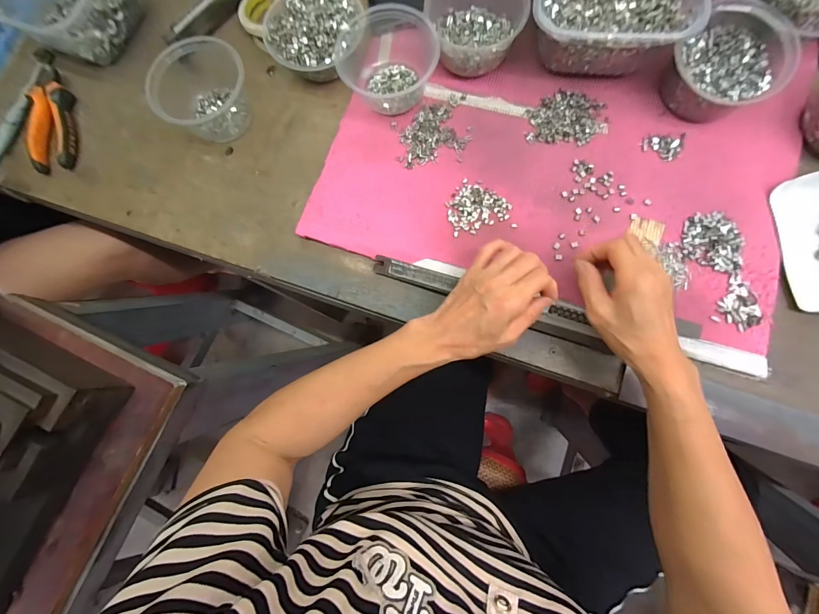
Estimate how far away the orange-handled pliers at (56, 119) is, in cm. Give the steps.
Edges: (48, 51), (47, 175)
Real span across the line of sight ≈ 16.7 cm
Span in the image = √((48 − 47)² + (175 − 51)²) = 124 px
Focal length ≈ 350 px
Depth = focal length × real span / span in the image = 350 × 16.7 / 124 = 47.1 cm
